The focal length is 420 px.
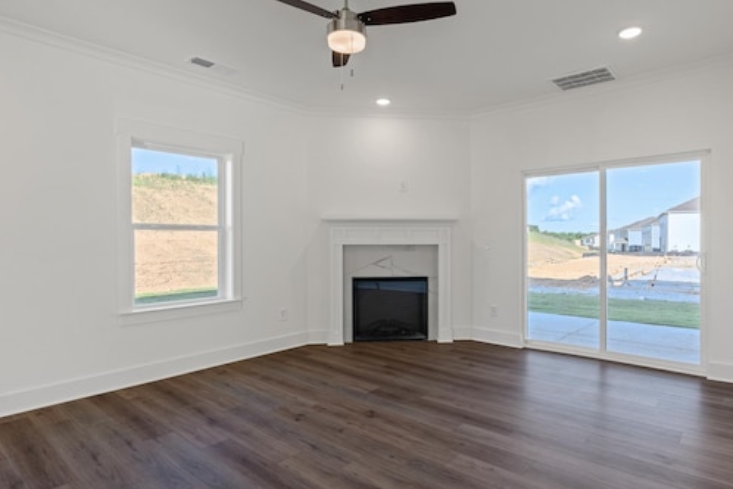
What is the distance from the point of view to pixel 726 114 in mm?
3469

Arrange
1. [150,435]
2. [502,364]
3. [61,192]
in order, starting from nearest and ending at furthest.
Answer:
[150,435], [61,192], [502,364]

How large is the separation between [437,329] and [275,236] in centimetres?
229

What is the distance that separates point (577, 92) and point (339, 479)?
4247 millimetres

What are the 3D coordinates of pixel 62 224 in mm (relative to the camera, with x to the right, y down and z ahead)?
(-2383, -157, 3590)

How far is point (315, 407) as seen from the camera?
10.8 ft

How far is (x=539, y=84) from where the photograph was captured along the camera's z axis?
4.23 m

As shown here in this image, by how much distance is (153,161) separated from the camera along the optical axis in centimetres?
417

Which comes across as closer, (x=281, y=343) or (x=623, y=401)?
(x=623, y=401)

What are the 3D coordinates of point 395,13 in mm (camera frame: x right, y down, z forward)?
(181, -1377, 2533)

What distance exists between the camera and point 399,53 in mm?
3615

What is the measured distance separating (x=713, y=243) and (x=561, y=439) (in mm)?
2458

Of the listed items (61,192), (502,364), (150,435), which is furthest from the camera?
(502,364)

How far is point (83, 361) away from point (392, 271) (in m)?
3.24

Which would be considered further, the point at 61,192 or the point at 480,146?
the point at 480,146

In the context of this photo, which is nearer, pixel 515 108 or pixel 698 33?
pixel 698 33

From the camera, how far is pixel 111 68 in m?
3.82

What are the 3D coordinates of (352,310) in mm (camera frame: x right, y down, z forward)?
(-156, 830, 5408)

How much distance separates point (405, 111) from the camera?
527 centimetres

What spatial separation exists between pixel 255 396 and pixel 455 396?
163 cm

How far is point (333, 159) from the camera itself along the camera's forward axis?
5.31 m

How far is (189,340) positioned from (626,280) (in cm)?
447

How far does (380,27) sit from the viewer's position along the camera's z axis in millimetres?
3195
